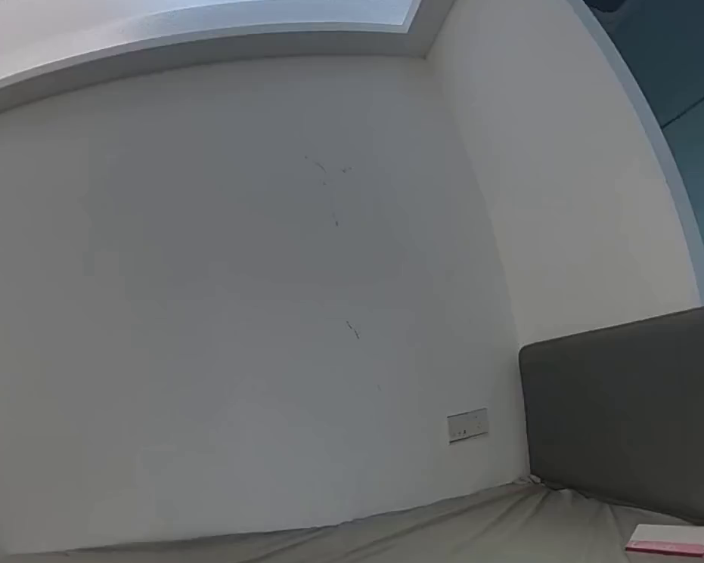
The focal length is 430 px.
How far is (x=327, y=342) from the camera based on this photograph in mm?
1458

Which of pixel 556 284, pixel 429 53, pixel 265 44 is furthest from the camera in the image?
pixel 429 53

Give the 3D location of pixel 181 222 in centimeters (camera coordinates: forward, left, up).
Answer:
(143.1, 58.2, 22.4)

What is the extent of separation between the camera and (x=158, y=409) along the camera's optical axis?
48.73 inches

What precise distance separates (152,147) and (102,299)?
0.63 metres

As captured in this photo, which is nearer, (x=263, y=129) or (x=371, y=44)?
(x=263, y=129)

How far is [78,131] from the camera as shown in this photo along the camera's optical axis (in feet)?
4.67

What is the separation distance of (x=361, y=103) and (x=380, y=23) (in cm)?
44.0

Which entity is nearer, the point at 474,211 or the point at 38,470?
the point at 38,470

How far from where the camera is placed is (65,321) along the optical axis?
4.006ft

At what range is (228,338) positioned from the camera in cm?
136.7

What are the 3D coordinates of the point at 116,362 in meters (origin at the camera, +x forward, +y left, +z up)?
(1.237, 0.768, -0.252)

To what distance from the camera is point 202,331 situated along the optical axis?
1348 mm

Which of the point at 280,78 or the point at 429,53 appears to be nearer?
the point at 280,78

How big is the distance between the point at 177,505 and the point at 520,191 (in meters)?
1.66

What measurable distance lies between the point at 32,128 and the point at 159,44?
629 mm

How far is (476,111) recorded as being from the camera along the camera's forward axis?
1.74m

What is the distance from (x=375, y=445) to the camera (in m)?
1.41

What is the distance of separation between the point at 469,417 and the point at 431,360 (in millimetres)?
262

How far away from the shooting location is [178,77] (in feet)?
5.26

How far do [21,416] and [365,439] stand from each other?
3.977 feet

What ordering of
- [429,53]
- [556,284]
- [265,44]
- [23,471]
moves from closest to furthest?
[23,471] < [556,284] < [265,44] < [429,53]

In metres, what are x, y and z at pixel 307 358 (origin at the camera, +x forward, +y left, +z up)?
(1.424, 0.147, -0.257)
